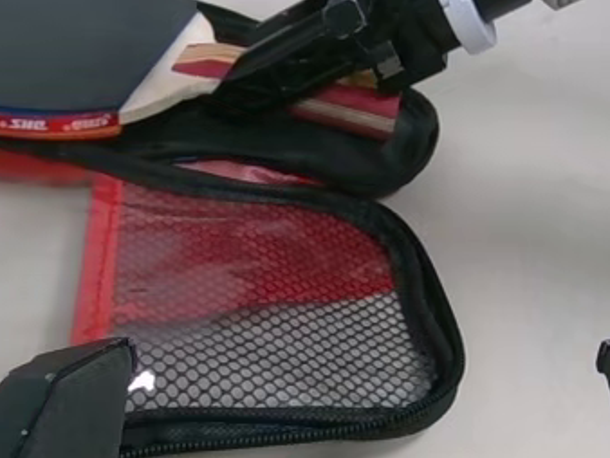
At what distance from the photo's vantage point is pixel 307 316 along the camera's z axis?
0.24m

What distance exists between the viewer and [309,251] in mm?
271

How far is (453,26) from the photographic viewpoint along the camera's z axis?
26.5 cm

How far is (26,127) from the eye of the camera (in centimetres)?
27.3

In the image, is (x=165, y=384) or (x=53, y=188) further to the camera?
(x=53, y=188)

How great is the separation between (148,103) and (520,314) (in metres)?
0.17

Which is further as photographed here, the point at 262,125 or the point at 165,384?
the point at 262,125

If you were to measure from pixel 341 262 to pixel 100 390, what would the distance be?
185 mm

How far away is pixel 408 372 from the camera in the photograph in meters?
0.23

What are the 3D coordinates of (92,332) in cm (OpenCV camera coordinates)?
(-6.8, 3.4, 22.8)

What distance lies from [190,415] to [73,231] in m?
0.11

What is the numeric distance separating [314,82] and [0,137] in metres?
0.12

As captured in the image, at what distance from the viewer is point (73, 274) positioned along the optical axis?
257 mm

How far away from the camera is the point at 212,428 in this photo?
0.20 metres

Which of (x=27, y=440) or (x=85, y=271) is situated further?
(x=85, y=271)

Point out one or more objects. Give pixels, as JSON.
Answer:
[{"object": "table tennis paddle", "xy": [6, 44]}]

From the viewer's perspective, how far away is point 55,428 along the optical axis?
0.07 metres

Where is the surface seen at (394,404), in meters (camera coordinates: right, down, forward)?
(0.028, 0.056, 0.219)
